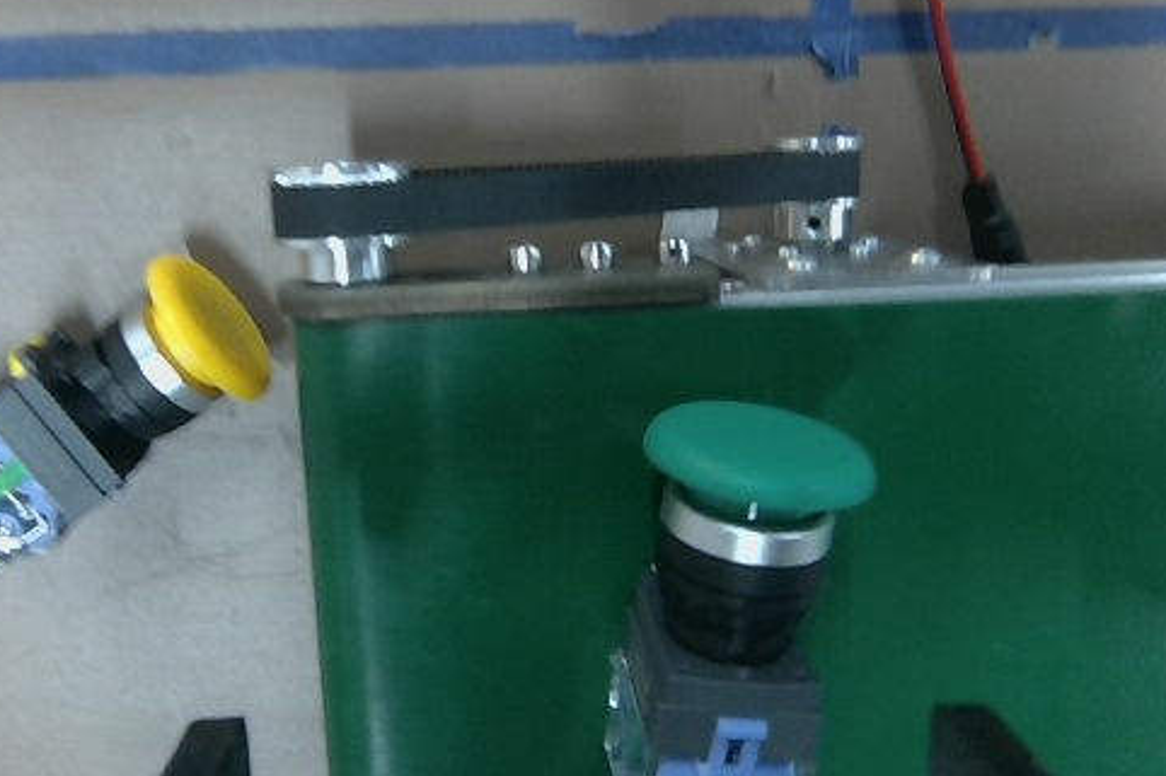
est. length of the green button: 3.9 centimeters
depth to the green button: 19.4 centimeters
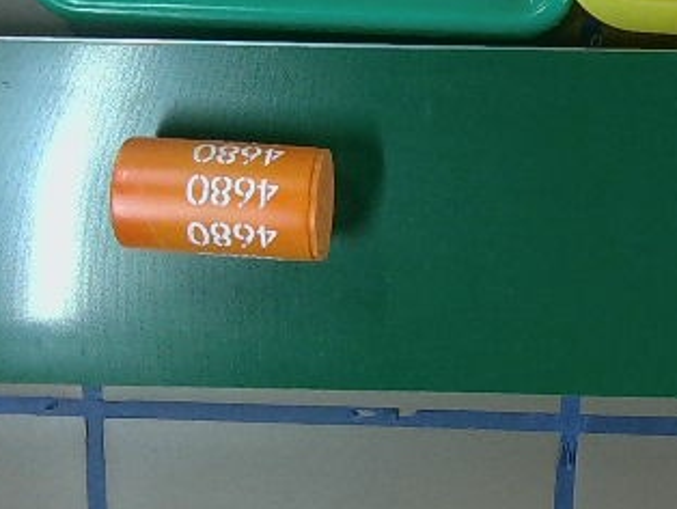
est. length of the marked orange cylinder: 8.6 centimeters
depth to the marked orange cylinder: 39.3 centimeters
